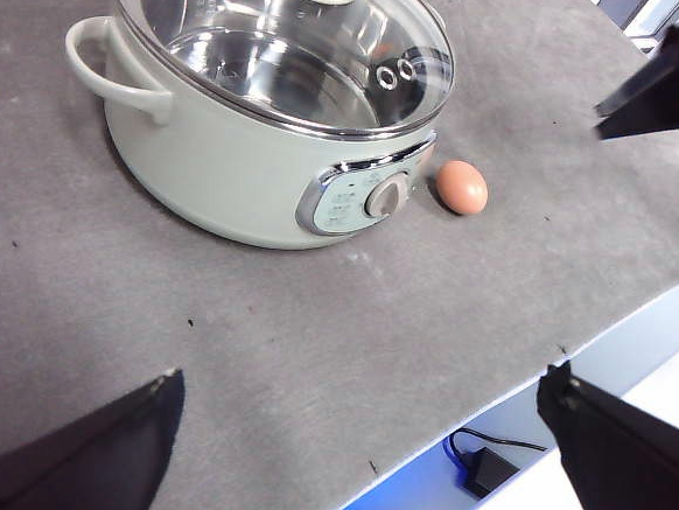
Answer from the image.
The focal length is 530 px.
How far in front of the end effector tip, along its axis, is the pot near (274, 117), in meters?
about 0.197 m

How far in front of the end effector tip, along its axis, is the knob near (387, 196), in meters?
about 0.265 m

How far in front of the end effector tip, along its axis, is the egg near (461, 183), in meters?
about 0.398 m

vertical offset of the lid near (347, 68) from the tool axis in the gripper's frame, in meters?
0.081 m up

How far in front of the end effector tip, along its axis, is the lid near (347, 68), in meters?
about 0.380 m

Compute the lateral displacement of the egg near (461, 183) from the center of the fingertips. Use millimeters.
94 mm right

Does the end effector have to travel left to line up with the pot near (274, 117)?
yes

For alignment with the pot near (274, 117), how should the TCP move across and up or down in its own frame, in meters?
0.051 m left, 0.052 m up

